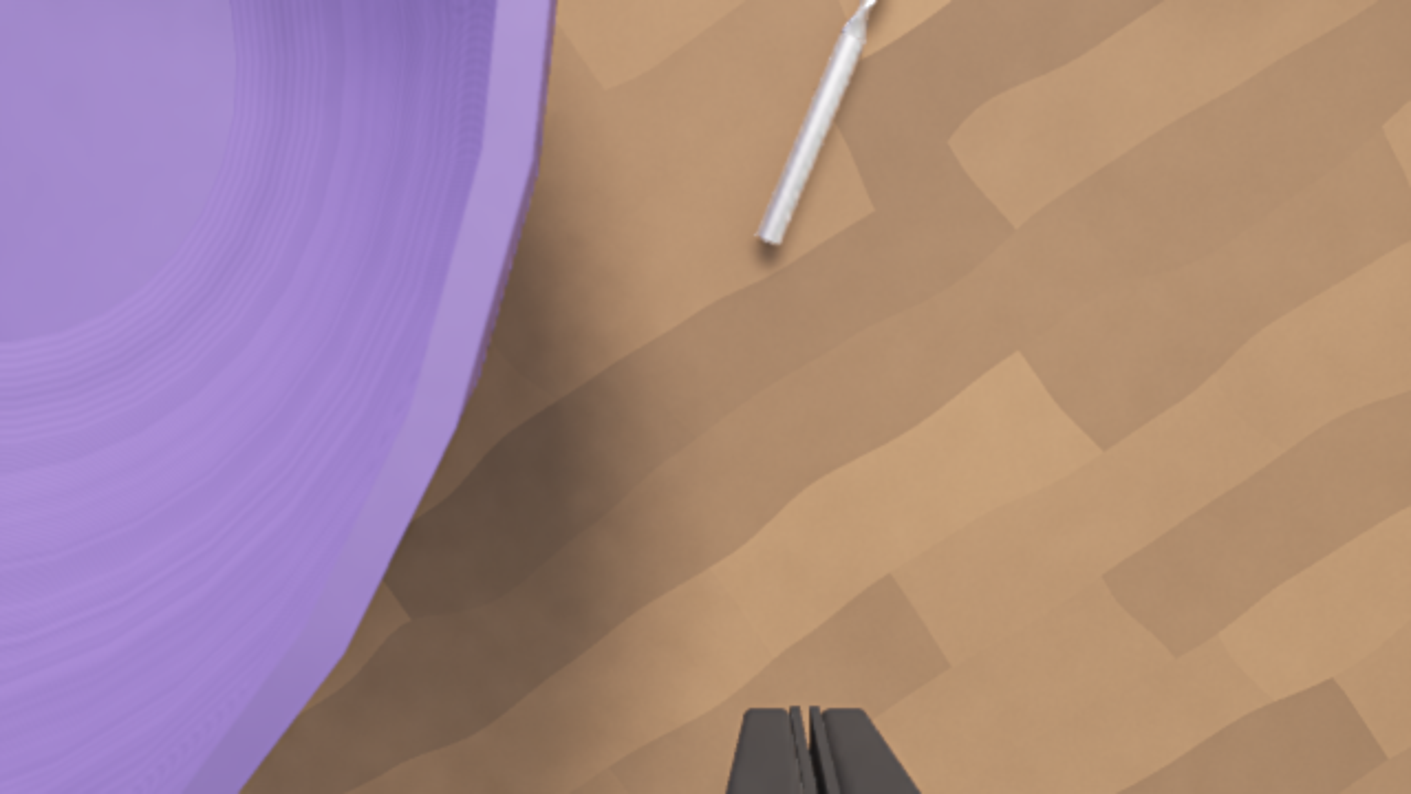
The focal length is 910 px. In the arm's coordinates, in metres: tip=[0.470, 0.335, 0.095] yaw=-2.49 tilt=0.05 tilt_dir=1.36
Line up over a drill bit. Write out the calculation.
Drill bit: at (814, 126)
Spot straight below the gripper: (797, 683)
Error right in the picture ≈ 0.001 m
Error up in the picture ≈ 0.077 m
Picture right, in the arm's axes = (cos(yaw), sin(yaw)) = (cos(-2.49), sin(-2.49)) = (-0.795, -0.606)
Picture up, in the arm's axes = (-sin(yaw), cos(yaw)) = (0.606, -0.795)
Move = error right · picture right + error up · picture up = 0.001 · (-0.795, -0.606) + 0.077 · (0.606, -0.795) = (0.046, -0.062) m
Goal = tip + move = (0.470, 0.335) + (0.046, -0.062) = (0.516, 0.273) m
Length of the move = √(0.046² + (-0.062)²) = 0.077 m
Lined up to begin with (within 0.02 m)? 0.077 ≥ 0.02, so no
